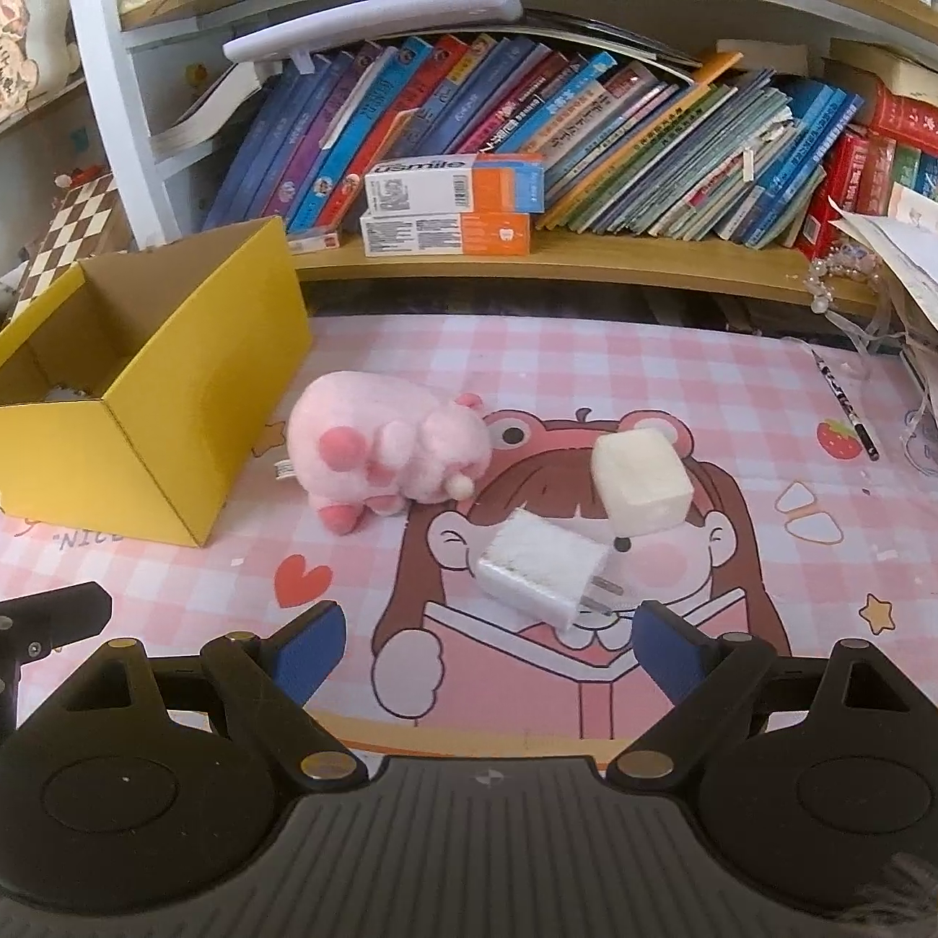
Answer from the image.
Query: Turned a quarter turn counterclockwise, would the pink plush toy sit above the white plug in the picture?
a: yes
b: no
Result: b
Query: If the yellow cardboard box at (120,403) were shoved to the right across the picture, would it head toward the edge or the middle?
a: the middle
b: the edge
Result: a
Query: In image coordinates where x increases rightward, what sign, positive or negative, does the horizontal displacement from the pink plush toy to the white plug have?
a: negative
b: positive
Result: b
